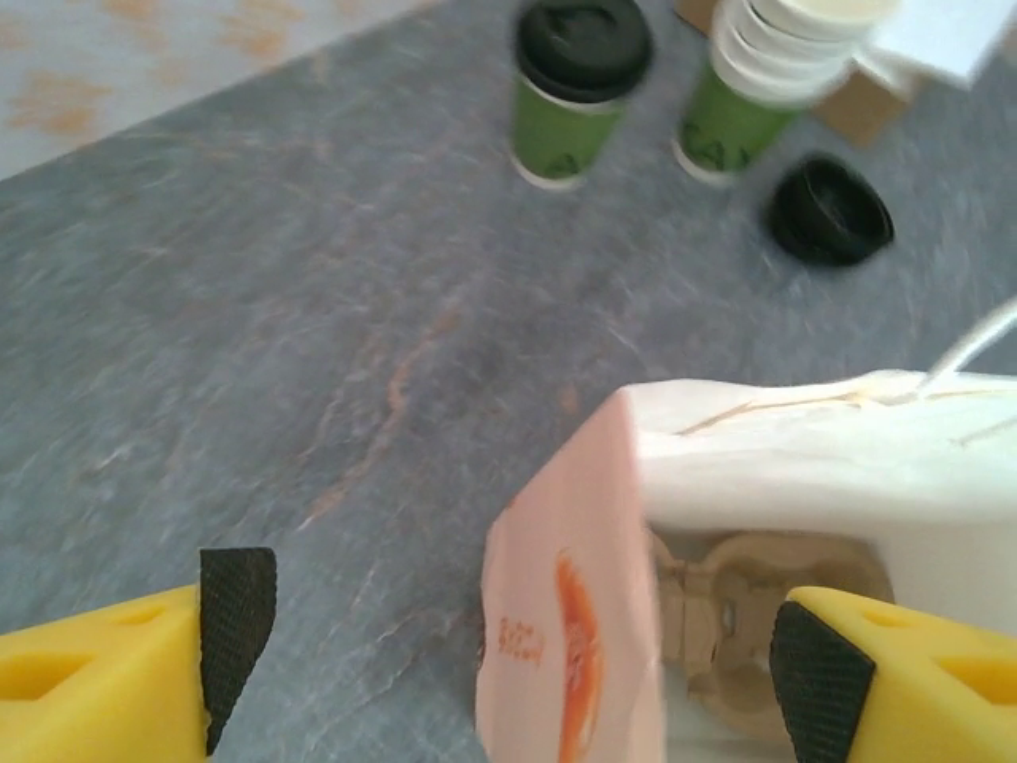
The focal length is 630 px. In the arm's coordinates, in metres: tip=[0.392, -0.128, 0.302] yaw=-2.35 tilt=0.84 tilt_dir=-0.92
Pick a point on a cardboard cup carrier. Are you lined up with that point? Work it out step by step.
Cardboard cup carrier: pixel (723, 612)
Going straight down, the gripper lands at: (437, 626)
Error right in the picture ≈ 0.159 m
Error up in the picture ≈ 0.007 m
Picture right, in the arm's axes = (cos(yaw), sin(yaw)) = (cos(-2.35), sin(-2.35)) = (-0.703, -0.711)
Picture up, in the arm's axes = (-sin(yaw), cos(yaw)) = (0.711, -0.703)
Move = error right × picture right + error up × picture up = 0.159 × (-0.703, -0.711) + 0.007 × (0.711, -0.703) = (-0.107, -0.118) m
Target = tip + move = (0.392, -0.128) + (-0.107, -0.118) = (0.285, -0.246) m
Distance to move = √((-0.107)² + (-0.118)²) = 0.159 m
Lined up (within 0.02 m)? 0.159 ≥ 0.02, so no
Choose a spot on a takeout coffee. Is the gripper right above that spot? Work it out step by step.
Takeout coffee: pixel (580, 88)
Going straight down, the gripper lands at: (437, 626)
Error right in the picture ≈ 0.068 m
Error up in the picture ≈ 0.293 m
Picture right, in the arm's axes = (cos(yaw), sin(yaw)) = (cos(-2.35), sin(-2.35)) = (-0.703, -0.711)
Picture up, in the arm's axes = (-sin(yaw), cos(yaw)) = (0.711, -0.703)
Move = error right × picture right + error up × picture up = 0.068 × (-0.703, -0.711) + 0.293 × (0.711, -0.703) = (0.161, -0.254) m
Target = tip + move = (0.392, -0.128) + (0.161, -0.254) = (0.553, -0.382) m
Distance to move = √(0.161² + (-0.254)²) = 0.301 m
Lined up (within 0.02 m)? 0.301 ≥ 0.02, so no
